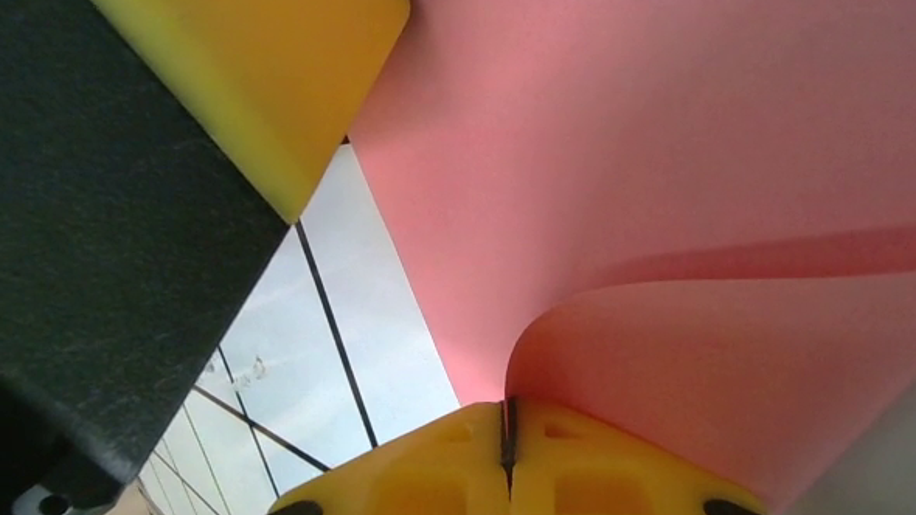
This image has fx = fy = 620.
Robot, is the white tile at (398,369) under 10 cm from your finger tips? Yes
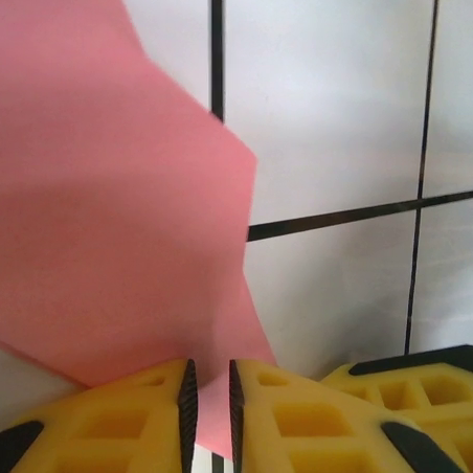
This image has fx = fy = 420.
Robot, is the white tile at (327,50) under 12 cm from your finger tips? Yes
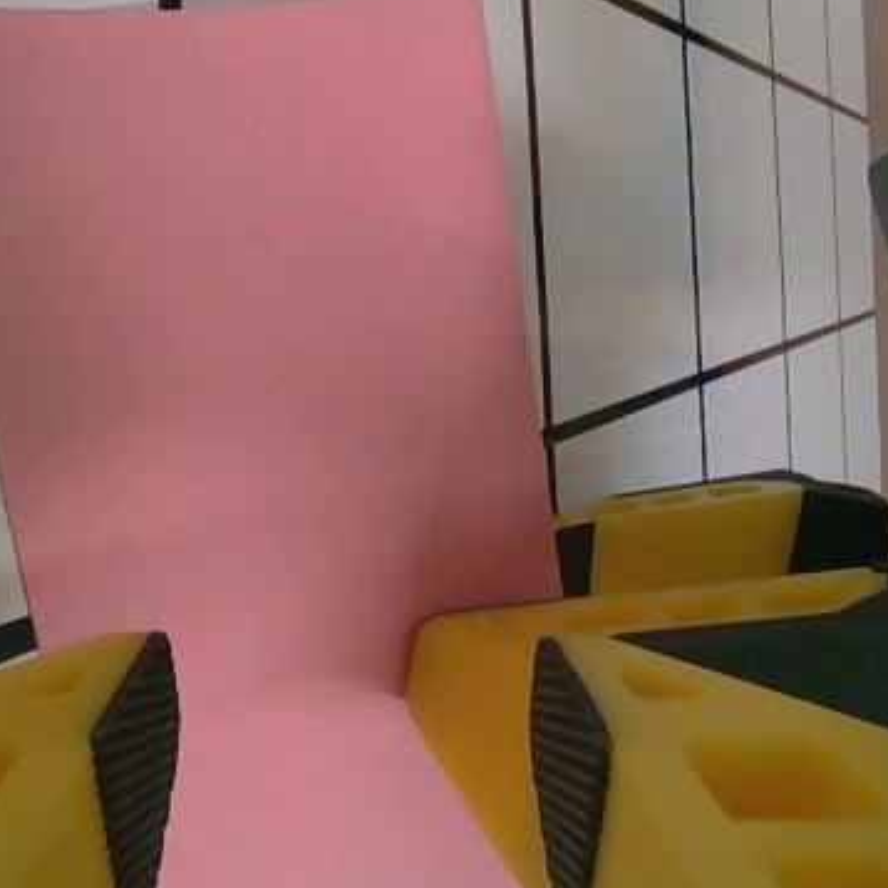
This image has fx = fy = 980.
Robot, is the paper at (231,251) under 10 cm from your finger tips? Yes
